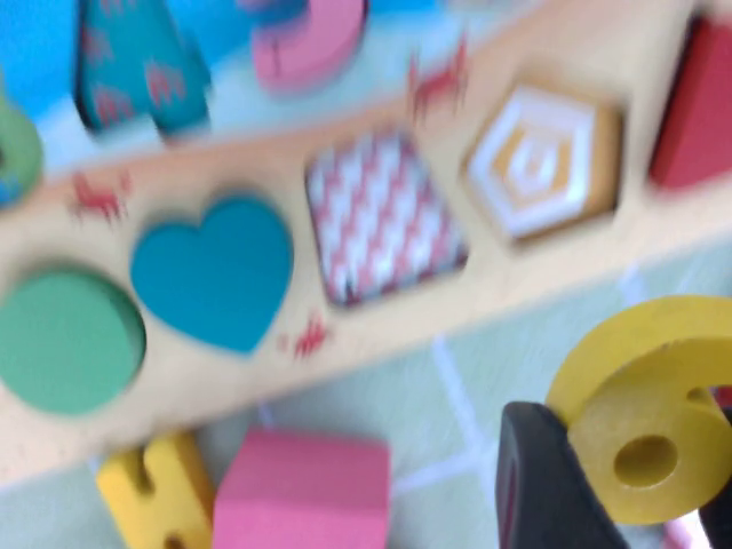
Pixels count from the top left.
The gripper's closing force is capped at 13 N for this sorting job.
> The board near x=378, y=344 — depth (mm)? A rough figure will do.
approx. 167 mm
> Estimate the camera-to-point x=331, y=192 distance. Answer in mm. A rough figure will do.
approx. 161 mm
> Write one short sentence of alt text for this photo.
A blurry close-up of a wooden board with colourful shape pieces, with loose toy pieces nearby and a gripper at the lower right.
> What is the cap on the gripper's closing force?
13 N
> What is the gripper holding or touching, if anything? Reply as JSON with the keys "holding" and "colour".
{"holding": "a toy piece shaped like a 6 or 9", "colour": "yellow"}
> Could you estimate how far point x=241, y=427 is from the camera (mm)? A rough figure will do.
approx. 182 mm
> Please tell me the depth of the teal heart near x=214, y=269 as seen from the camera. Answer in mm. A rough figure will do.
approx. 156 mm
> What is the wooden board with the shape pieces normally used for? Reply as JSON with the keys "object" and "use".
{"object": "wooden shape puzzle board", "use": "a children's toy for learning and matching shapes"}
